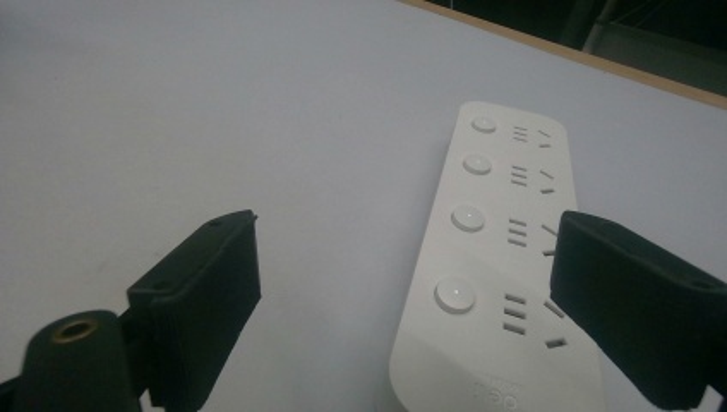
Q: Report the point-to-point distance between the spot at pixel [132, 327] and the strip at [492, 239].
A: roughly 132 mm
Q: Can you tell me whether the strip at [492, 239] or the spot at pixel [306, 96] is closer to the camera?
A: the strip at [492, 239]
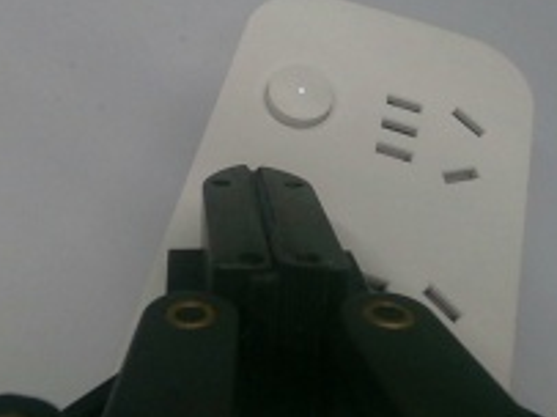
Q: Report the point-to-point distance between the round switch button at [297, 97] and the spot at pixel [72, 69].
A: roughly 65 mm
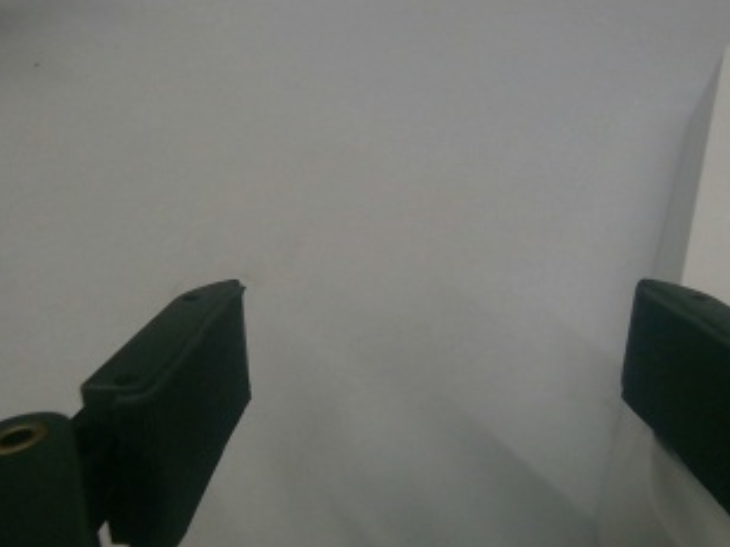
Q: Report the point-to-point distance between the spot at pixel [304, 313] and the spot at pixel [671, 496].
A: roughly 104 mm
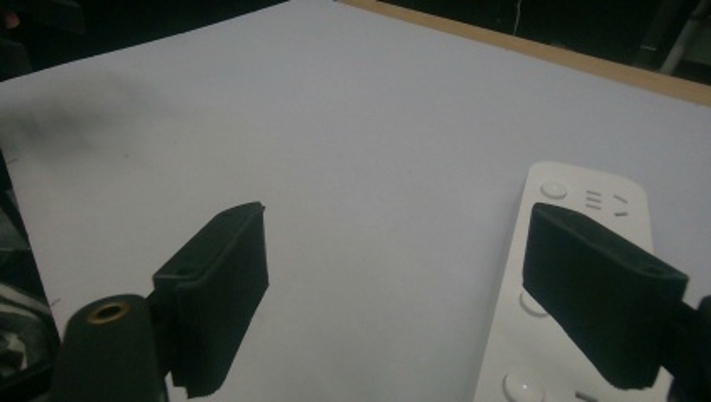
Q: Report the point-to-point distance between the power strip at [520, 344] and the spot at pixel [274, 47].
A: roughly 462 mm
